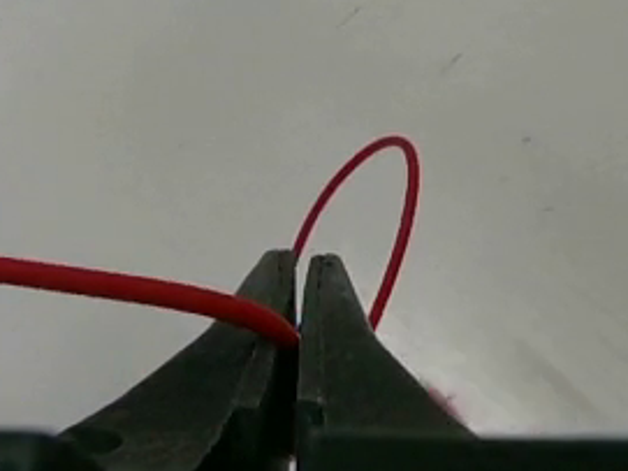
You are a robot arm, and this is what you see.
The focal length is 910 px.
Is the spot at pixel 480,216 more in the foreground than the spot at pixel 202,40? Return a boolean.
true
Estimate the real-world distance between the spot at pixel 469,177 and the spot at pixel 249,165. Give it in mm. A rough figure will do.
I get 104 millimeters.
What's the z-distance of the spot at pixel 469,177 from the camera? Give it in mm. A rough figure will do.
Around 369 millimeters.
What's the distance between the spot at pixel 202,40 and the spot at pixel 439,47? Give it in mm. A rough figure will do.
Best guess: 130 millimeters.
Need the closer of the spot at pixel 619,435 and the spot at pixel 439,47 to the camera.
That's the spot at pixel 619,435.
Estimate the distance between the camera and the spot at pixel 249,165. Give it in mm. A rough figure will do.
415 millimeters.
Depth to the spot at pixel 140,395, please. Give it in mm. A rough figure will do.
About 90 millimeters from the camera.
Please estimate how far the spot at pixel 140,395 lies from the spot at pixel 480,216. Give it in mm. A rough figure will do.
Best guess: 281 millimeters.
